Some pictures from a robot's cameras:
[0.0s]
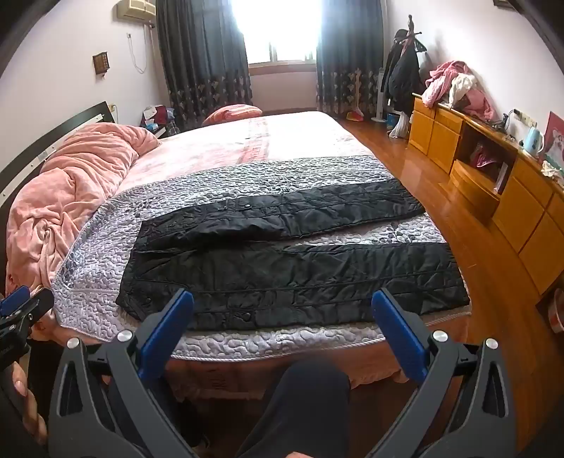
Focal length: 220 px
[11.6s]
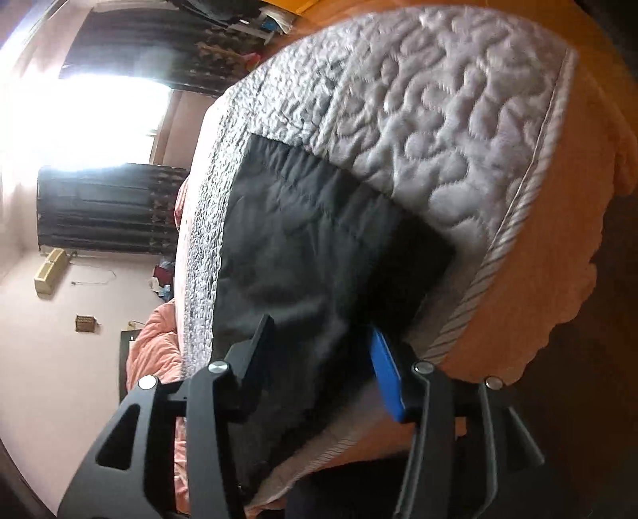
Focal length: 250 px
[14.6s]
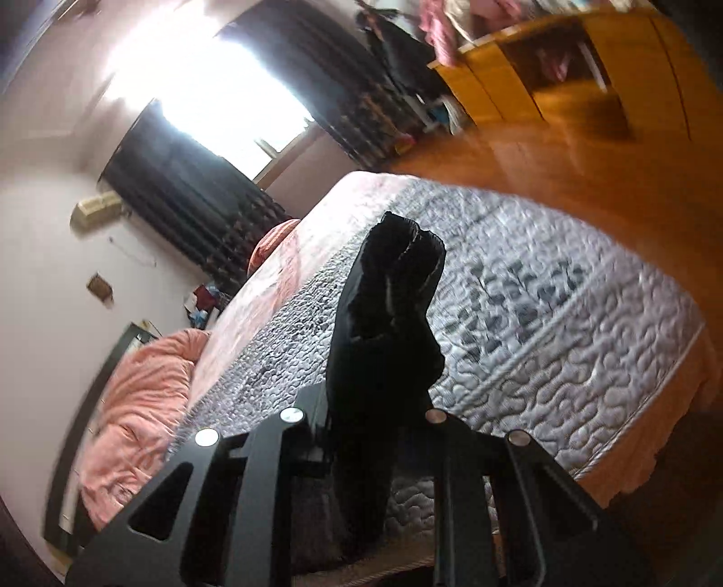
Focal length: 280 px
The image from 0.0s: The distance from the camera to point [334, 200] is 27 inches.
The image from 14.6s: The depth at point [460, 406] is 12 inches.
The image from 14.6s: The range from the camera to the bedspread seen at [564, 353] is 10 inches.
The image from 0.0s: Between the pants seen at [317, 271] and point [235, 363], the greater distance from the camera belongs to the pants seen at [317, 271].
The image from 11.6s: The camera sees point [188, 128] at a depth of 98 inches.
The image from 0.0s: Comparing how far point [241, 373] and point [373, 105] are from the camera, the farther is point [373, 105].
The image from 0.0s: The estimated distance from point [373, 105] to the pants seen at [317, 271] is 141 inches.
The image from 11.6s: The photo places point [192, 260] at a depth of 30 inches.
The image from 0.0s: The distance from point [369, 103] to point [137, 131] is 132 inches.
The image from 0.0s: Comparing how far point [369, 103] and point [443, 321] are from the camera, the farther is point [369, 103].
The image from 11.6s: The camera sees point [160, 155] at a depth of 97 inches.
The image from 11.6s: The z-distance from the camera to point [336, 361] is 5 inches.
